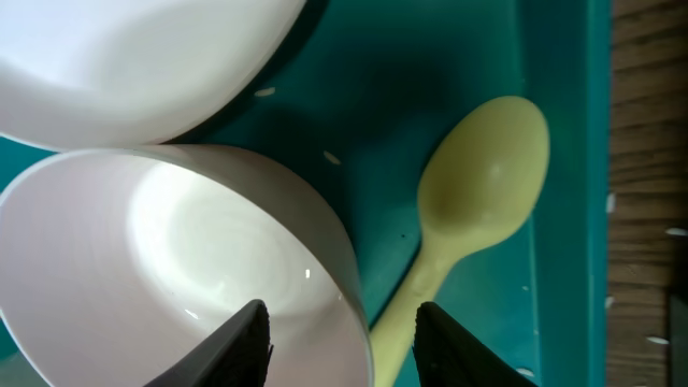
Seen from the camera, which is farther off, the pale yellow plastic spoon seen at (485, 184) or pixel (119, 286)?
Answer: pixel (119, 286)
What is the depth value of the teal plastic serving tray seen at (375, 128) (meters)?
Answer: 0.111
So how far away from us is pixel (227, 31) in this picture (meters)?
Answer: 0.105
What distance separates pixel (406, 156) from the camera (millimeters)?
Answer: 113
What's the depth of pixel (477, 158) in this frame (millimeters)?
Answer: 103
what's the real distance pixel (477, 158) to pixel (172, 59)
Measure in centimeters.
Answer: 10.1
